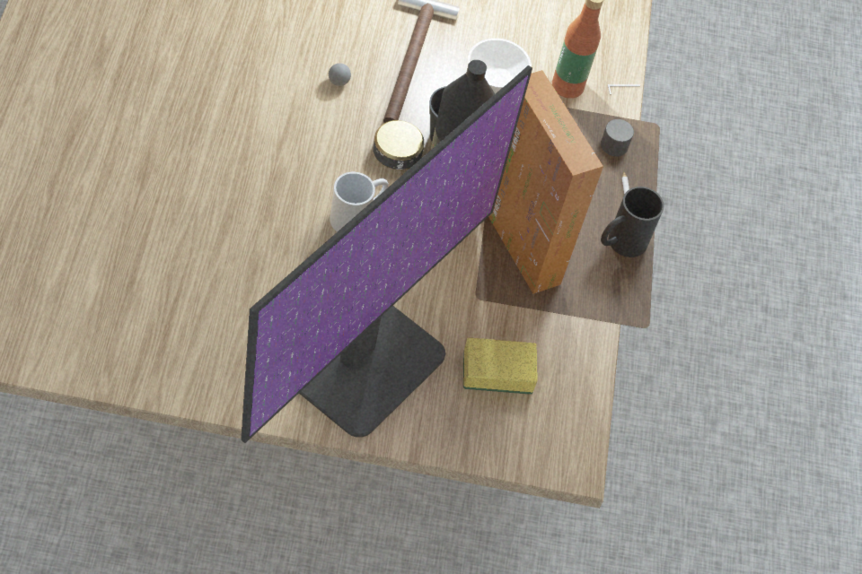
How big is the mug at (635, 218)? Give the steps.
True size ≈ 12.2 cm
Endpoints: (618, 253), (650, 188)
Size in the image = √((650 − 618)² + (253 − 188)²) = 72 px
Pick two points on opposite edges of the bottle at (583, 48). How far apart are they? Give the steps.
True size ≈ 5.9 cm
Endpoints: (563, 42), (595, 52)
Size in the image = √((595 − 563)² + (52 − 42)²) = 34 px
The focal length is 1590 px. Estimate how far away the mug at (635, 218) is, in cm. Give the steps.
Distance from the camera = focal length × true size / size in the image = 1590 × 12.2 / 72 = 269.4 cm
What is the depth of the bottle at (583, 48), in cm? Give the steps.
Distance from the camera = focal length × true size / size in the image = 1590 × 5.9 / 34 = 275.9 cm
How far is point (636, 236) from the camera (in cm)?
261.3
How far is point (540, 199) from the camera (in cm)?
246.2
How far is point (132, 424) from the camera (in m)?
3.044
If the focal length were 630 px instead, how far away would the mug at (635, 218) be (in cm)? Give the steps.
Distance from the camera = focal length × true size / size in the image = 630 × 12.2 / 72 = 106.8 cm
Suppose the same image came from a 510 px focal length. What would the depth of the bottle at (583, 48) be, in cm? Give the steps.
Distance from the camera = focal length × true size / size in the image = 510 × 5.9 / 34 = 88.5 cm
